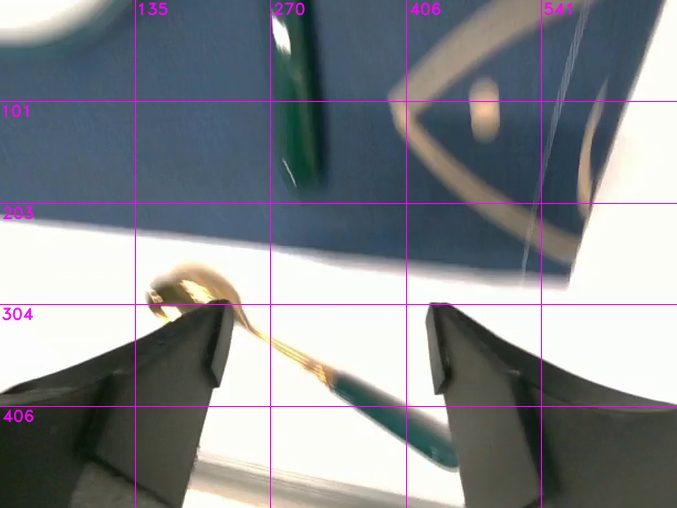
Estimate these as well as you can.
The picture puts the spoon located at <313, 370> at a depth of 0.228 meters.
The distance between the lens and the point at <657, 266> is 0.163 meters.
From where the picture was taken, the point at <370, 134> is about 0.161 meters away.
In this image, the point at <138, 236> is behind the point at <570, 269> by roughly 0.039 meters.
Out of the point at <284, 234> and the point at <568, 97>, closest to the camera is the point at <568, 97>.
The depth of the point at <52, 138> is 0.191 meters.
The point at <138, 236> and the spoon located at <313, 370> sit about 0.110 meters from each other.
